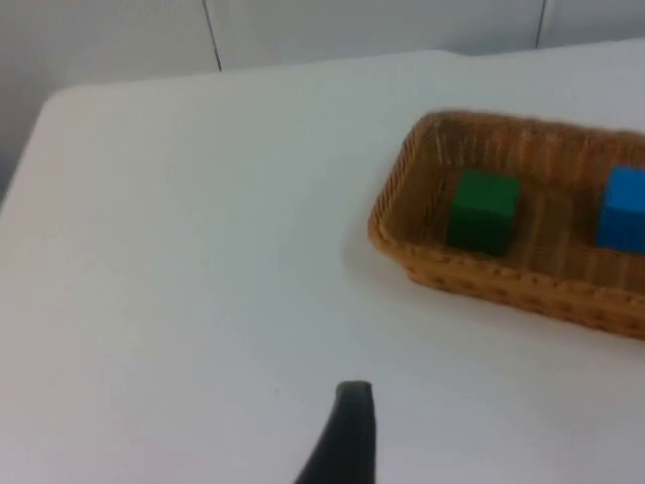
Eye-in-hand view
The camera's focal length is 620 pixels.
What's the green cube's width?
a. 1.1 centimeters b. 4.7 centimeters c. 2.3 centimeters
b
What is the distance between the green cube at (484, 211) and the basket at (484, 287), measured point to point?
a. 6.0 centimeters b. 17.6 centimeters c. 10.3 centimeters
a
